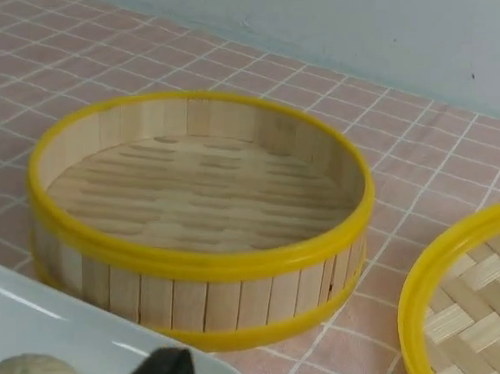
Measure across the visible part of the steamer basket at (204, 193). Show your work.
Real size ≈ 20.2 cm
Edge pixels: (29, 194), (365, 243)
Size in pixels = √((365 − 29)² + (243 − 194)²) = 340 px
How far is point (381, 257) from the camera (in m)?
0.56
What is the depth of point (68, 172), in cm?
54.9
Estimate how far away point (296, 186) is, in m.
0.57
